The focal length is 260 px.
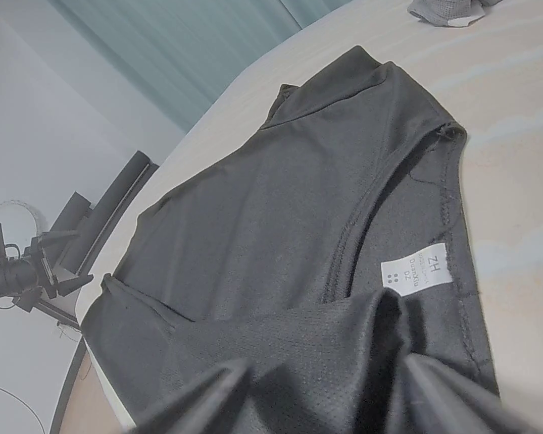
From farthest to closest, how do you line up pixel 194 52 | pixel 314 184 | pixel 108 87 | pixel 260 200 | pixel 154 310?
1. pixel 108 87
2. pixel 194 52
3. pixel 154 310
4. pixel 260 200
5. pixel 314 184

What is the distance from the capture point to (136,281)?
371 millimetres

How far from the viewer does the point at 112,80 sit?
2.095 metres

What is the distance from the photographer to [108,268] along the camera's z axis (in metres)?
0.612

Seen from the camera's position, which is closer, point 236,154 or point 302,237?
point 302,237

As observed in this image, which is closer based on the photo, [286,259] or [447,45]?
[286,259]

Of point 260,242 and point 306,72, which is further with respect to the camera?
point 306,72

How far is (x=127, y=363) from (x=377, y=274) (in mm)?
317

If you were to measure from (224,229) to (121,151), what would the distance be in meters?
2.476

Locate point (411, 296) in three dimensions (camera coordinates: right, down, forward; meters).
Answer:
(0.059, 0.034, 0.098)

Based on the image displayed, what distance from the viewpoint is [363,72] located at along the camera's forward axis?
24.1 cm

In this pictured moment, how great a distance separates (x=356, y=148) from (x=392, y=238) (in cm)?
8.8

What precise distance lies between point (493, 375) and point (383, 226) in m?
0.087

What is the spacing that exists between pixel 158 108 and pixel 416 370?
2880mm

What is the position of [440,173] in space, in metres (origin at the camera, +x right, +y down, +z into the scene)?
(0.089, -0.024, 0.121)

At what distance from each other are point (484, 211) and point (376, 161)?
7.9 cm

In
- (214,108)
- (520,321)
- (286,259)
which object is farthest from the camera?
(214,108)

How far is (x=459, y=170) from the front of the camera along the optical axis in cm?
11.6

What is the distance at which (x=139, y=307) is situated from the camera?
1.033 feet

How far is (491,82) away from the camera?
13.1cm

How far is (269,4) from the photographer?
4.286ft

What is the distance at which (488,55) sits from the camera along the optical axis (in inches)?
5.80

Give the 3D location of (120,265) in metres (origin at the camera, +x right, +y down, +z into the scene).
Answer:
(-0.307, 0.093, 0.497)
